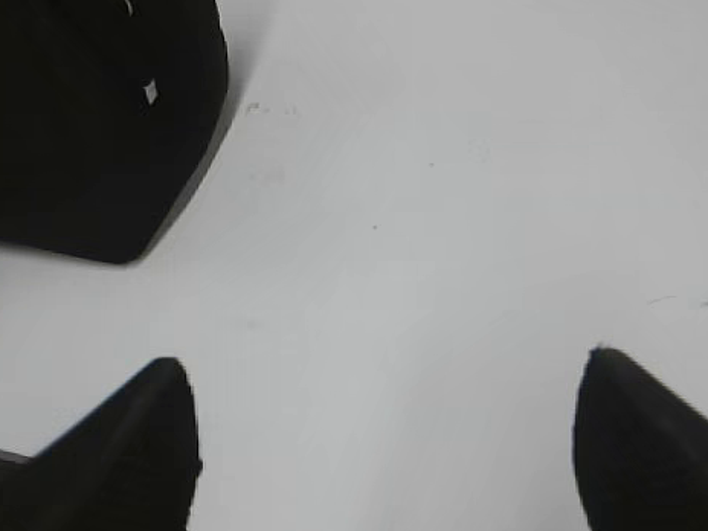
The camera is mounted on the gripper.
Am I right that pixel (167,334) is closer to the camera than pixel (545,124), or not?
Yes.

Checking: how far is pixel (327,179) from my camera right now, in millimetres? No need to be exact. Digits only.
416

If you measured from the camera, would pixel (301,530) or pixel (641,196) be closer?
pixel (301,530)

